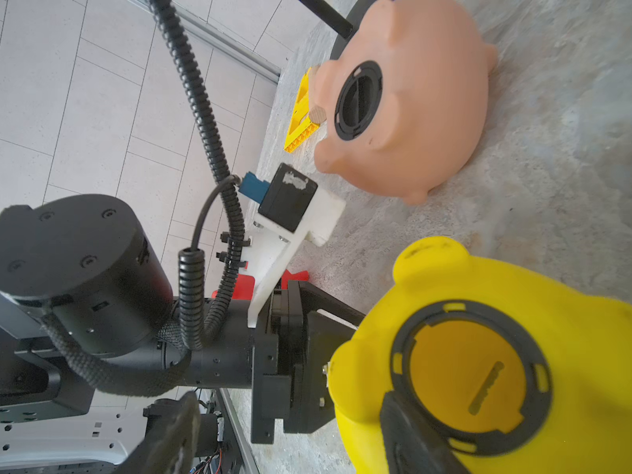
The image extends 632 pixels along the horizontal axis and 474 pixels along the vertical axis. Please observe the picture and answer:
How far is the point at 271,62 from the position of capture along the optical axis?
0.758 m

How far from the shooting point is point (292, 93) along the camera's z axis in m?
0.611

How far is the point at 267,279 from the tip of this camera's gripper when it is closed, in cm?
7.7

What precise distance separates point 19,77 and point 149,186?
318 mm

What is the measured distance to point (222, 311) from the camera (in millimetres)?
161

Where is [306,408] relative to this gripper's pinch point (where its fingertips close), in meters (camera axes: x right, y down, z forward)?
(0.003, 0.039, 0.061)

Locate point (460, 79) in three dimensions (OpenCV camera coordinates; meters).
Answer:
(0.081, -0.083, 0.166)

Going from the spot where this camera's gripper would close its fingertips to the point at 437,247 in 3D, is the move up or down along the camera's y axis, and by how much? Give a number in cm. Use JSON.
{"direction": "up", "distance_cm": 5.1}

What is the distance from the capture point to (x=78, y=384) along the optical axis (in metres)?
0.153

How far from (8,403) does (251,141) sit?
74.3 cm

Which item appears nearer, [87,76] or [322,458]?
[322,458]

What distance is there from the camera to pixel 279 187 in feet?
0.517

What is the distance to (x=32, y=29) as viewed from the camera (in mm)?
539

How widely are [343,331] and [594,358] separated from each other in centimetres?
10.2

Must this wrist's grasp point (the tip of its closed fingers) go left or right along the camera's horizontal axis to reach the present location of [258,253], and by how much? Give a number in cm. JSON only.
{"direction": "left", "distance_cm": 2.9}

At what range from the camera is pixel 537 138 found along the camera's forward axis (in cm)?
18.2

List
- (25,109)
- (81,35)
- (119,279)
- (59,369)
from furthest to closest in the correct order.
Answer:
1. (81,35)
2. (25,109)
3. (59,369)
4. (119,279)

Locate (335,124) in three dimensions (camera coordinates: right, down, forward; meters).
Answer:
(0.013, -0.076, 0.202)

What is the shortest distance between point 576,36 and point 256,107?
2.409 ft

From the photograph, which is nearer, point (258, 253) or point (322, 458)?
point (258, 253)

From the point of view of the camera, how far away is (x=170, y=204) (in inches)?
27.29

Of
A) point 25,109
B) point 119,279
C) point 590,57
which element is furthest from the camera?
point 25,109

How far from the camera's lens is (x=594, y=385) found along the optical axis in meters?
0.083

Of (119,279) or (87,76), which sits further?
(87,76)

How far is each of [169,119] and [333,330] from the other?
746 mm

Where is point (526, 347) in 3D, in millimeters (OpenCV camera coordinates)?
(68, 34, 93)

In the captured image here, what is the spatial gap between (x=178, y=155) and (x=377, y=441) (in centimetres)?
77.4
